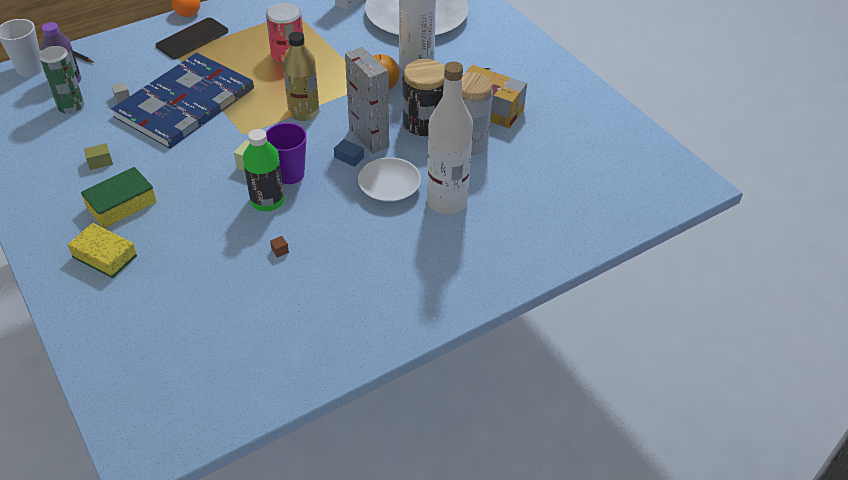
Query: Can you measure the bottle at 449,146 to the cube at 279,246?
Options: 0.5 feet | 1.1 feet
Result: 1.1 feet
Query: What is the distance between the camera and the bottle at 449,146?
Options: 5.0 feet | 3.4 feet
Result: 5.0 feet
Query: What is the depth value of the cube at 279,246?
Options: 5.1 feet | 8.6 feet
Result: 5.1 feet
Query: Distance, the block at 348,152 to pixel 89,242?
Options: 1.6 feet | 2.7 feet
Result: 1.6 feet
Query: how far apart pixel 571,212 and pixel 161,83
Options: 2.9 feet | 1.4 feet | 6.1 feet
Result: 2.9 feet
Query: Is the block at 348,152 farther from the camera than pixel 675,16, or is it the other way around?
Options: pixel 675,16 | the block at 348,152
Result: pixel 675,16
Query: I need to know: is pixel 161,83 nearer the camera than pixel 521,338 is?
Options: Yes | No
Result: Yes
